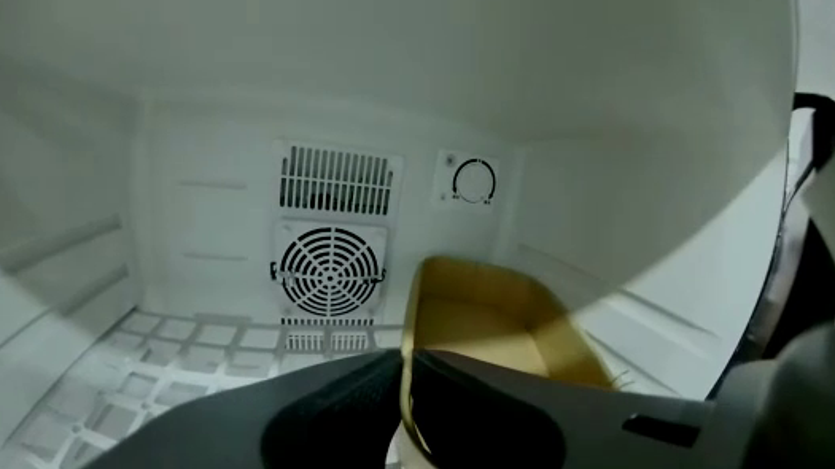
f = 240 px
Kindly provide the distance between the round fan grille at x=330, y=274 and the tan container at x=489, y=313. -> 0.147 meters.
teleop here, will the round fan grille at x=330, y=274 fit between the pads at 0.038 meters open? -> No.
